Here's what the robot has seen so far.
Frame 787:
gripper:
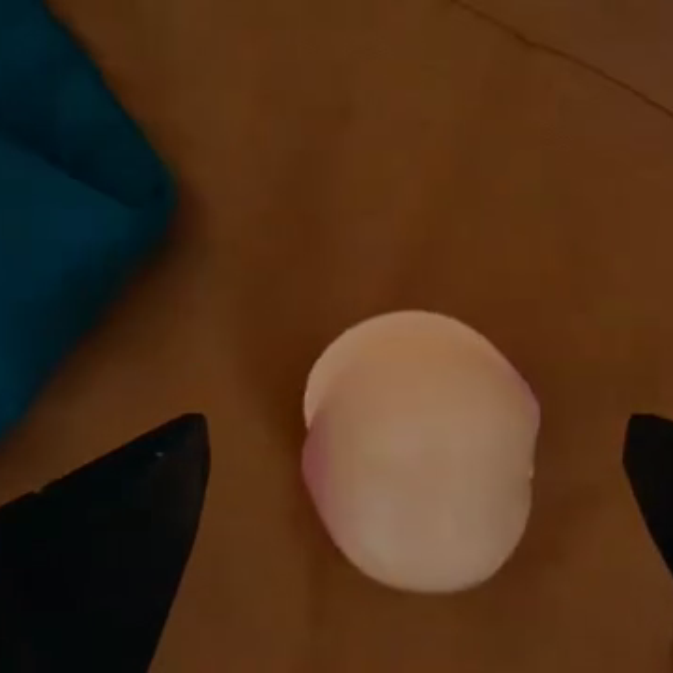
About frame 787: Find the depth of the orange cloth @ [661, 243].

~15.3 centimetres

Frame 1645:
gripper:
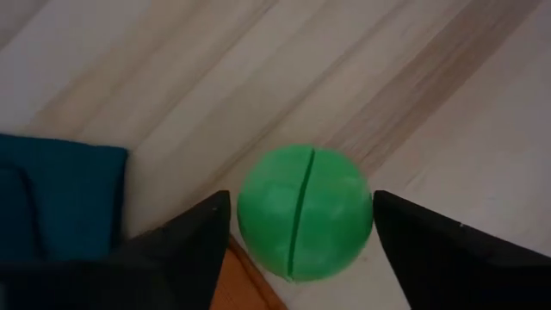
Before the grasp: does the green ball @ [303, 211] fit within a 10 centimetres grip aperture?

Yes

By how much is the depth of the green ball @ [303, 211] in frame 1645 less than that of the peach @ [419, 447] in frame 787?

3.1 centimetres

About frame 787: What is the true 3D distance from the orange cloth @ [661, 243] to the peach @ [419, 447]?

~8.7 centimetres

